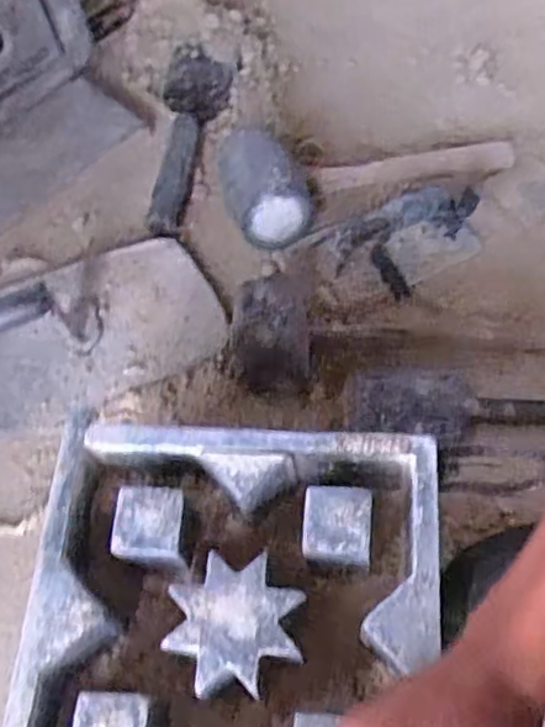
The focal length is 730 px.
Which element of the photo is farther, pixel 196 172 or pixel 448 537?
pixel 196 172

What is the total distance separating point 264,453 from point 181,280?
10.27 inches

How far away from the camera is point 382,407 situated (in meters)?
0.58

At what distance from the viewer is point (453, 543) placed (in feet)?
1.73

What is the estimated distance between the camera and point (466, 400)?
586 millimetres

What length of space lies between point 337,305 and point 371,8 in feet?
1.26

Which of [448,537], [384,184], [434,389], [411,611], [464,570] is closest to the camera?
[411,611]

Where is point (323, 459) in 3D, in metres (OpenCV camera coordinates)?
(0.031, 0.059, 0.438)

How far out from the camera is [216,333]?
0.62 meters

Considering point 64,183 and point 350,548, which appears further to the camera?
point 64,183

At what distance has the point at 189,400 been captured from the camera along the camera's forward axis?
60.4 centimetres

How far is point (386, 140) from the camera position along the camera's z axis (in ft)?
2.49

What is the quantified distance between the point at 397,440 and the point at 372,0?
593mm

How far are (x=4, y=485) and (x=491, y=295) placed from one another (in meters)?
0.45

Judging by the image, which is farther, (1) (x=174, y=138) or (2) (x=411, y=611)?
(1) (x=174, y=138)

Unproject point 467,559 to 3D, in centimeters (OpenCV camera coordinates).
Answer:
(13.1, 13.2, 47.0)

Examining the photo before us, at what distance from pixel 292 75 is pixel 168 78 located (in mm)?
125

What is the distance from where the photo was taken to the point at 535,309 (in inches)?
25.66

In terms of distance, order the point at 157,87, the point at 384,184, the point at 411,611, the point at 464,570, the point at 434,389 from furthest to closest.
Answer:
the point at 157,87, the point at 384,184, the point at 434,389, the point at 464,570, the point at 411,611

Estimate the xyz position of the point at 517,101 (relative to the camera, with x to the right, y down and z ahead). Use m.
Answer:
(0.256, -0.270, 0.776)

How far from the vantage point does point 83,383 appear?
2.005ft

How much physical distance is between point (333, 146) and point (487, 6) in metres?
0.25

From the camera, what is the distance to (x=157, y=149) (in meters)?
0.72
